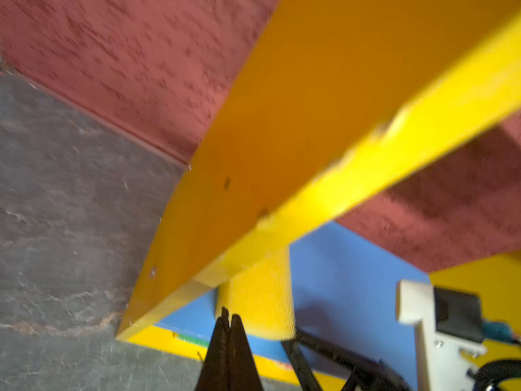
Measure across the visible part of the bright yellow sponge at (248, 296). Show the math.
True span ≈ 7.3 cm
Edge pixels: (217, 299), (292, 292)
Span in pixels = √((292 - 217)² + (299 - 292)²) = 75 px
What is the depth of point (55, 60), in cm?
37.8
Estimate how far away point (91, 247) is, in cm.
30.9
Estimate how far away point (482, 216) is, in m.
0.452
